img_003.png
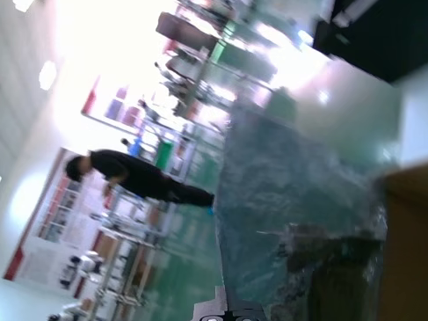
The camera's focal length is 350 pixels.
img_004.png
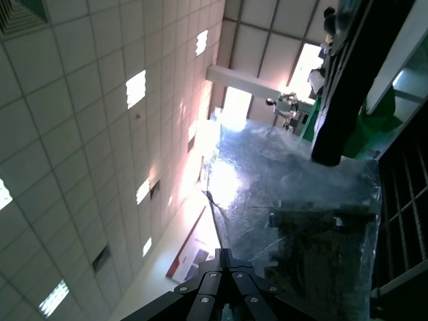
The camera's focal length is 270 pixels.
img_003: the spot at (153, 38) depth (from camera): 7.91 m
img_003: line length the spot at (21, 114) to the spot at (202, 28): 4.08 m
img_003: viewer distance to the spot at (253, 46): 5.38 m
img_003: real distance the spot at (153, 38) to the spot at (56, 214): 4.37 m
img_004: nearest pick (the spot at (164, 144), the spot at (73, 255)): the spot at (73, 255)
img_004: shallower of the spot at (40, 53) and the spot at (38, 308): the spot at (40, 53)
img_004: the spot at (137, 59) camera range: 4.44 m
